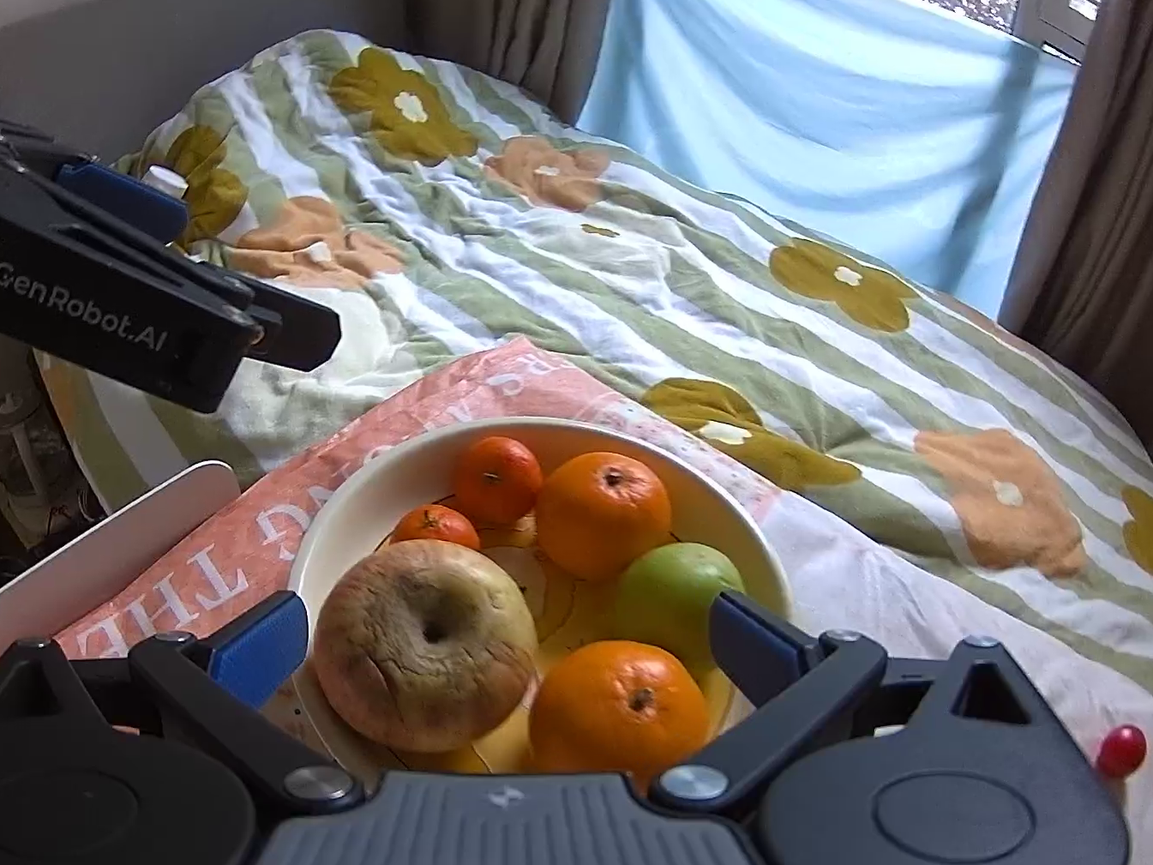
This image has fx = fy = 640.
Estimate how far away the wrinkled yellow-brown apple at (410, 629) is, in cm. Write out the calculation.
Physical size: about 6.7 cm
Edges: (356, 563), (493, 732)
Apparent size = sqrt((493 - 356)^2 + (732 - 563)^2) = 218 px
Depth = focal length * physical size / apparent size = 640 * 6.7 / 218 = 19.7 cm
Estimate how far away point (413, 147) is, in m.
1.052
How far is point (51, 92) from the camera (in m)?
0.750
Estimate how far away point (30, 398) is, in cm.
92.7
